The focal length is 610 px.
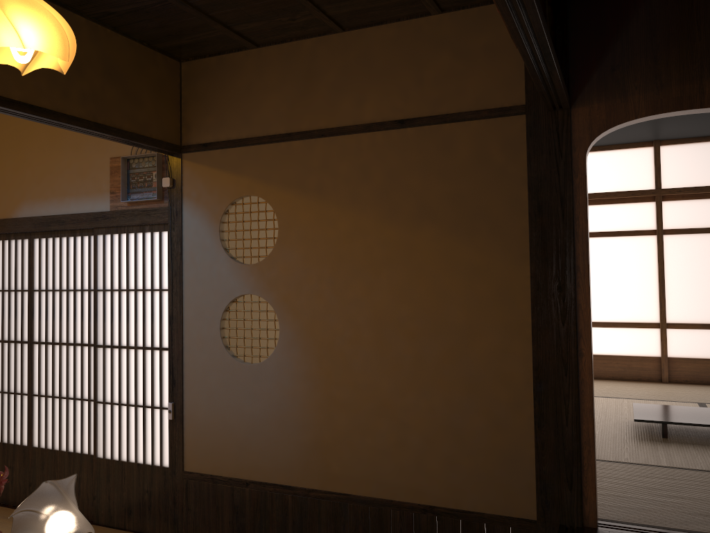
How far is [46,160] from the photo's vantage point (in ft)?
14.5

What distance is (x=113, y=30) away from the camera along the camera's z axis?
3429mm

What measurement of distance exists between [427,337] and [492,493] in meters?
0.84

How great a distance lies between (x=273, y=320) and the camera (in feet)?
12.0

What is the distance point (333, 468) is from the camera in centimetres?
345

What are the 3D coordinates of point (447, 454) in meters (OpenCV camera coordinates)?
(0.48, 1.07, 3.19)

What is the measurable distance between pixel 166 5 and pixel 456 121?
5.28 feet

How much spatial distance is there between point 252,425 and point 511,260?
181 centimetres

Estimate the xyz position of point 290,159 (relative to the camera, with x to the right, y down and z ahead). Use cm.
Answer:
(-38, -52, 362)

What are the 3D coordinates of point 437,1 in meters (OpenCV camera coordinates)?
(0.42, -1.27, 3.15)

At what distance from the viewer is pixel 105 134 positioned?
337 cm

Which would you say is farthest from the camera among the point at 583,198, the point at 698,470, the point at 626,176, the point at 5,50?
the point at 626,176

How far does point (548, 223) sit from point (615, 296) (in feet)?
27.6

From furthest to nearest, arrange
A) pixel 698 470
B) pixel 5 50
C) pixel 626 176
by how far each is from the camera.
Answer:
1. pixel 626 176
2. pixel 698 470
3. pixel 5 50

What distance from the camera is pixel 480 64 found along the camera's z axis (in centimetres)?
318

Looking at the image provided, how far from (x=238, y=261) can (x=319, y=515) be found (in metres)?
1.54

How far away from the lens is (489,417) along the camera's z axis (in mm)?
3111

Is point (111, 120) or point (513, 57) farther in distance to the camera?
point (111, 120)

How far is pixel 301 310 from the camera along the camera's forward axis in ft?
11.7

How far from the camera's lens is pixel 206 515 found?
12.4 ft

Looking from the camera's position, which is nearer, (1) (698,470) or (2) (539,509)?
(2) (539,509)

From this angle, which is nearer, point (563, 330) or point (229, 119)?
point (563, 330)

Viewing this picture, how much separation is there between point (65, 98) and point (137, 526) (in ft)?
8.92
